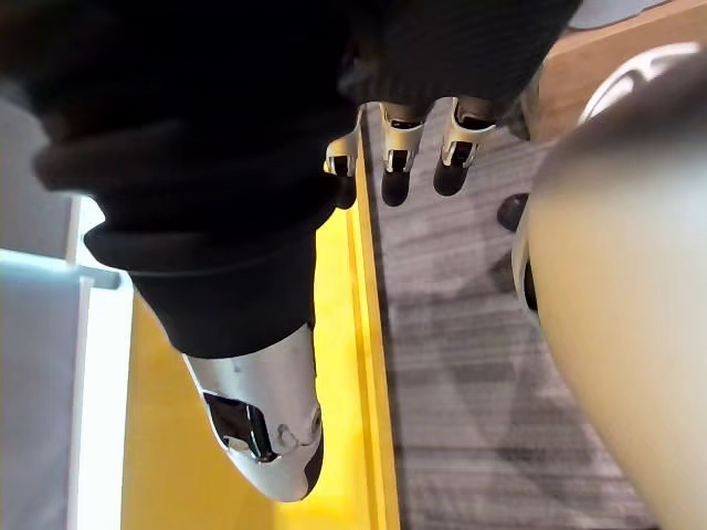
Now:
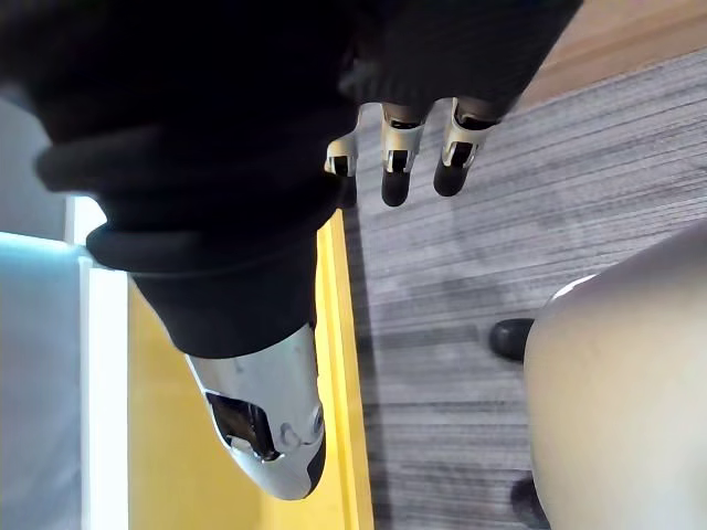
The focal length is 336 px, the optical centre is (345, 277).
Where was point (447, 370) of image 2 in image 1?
[479, 411]
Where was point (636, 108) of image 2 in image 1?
hidden
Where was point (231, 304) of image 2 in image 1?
on the gripper
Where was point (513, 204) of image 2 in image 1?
hidden
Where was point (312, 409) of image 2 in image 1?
on the gripper
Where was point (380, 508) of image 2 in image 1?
out of view
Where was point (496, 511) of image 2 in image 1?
out of view
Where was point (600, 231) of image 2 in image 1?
hidden
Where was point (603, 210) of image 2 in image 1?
hidden
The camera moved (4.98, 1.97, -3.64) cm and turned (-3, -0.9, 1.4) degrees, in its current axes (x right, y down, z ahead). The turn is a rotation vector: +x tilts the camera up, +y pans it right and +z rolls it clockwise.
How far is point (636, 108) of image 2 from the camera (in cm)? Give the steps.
Match in image 1: hidden, so can't triangulate
Depth ≈ 51.4 cm
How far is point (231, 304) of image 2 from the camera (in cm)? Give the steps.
Match in image 1: it moves with the camera, so can't triangulate
Depth ≈ 5.3 cm
